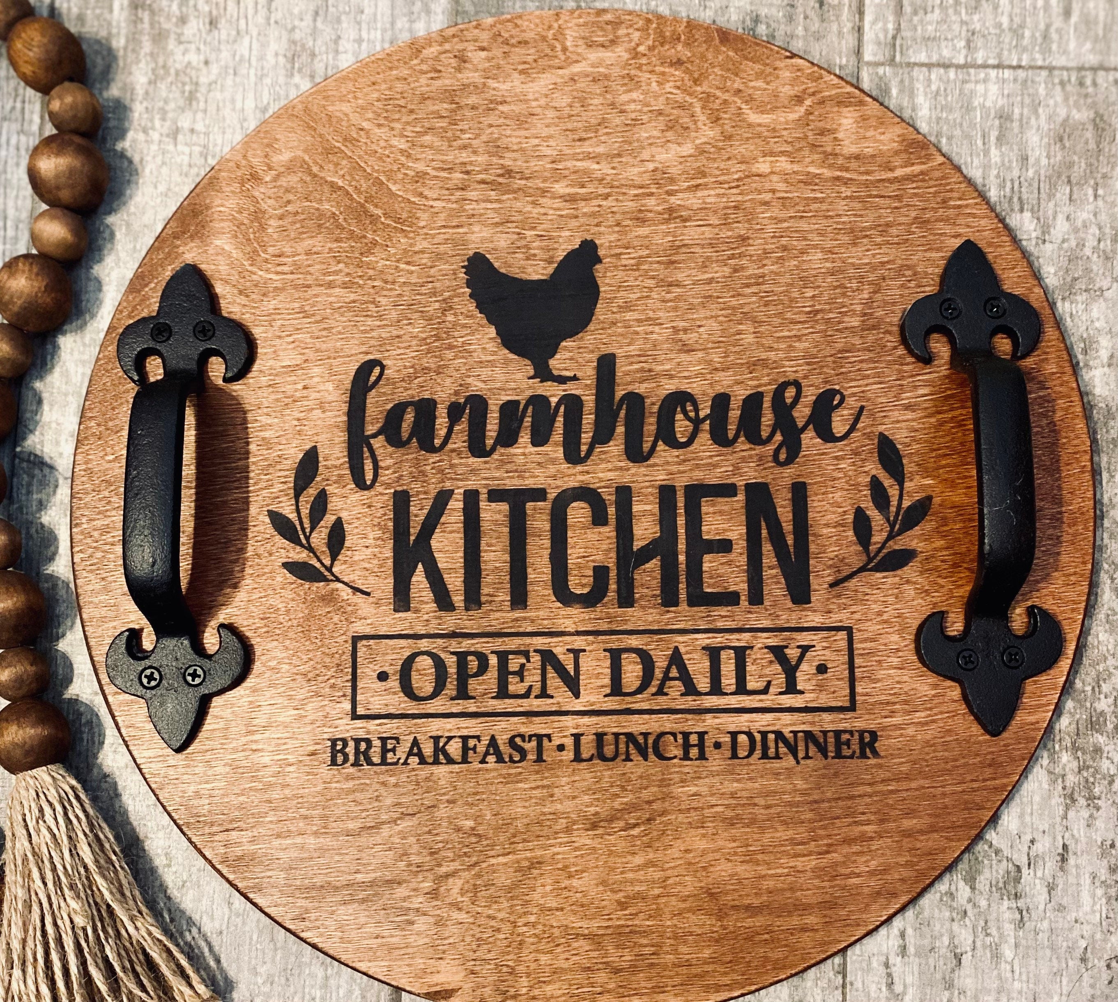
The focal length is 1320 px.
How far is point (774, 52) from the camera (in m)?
0.507
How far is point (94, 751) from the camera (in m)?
0.509
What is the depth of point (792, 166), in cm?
50.4
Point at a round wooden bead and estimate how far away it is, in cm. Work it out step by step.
Position in the image: (68, 172)
Opposite edges: (36, 146), (101, 199)
Apparent span = √((101 − 36)² + (199 − 146)²) = 84 px
Actual span ≈ 3.3 cm
Depth = focal length × actual span ÷ apparent span = 1320 × 3.3 ÷ 84 = 51.9 cm
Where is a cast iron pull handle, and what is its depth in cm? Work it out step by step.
Position in the image: (999, 489)
Opposite edges: (971, 241), (1002, 730)
Apparent span = √((1002 − 971)² + (730 − 241)²) = 490 px
Actual span ≈ 18.0 cm
Depth = focal length × actual span ÷ apparent span = 1320 × 18.0 ÷ 490 = 48.5 cm
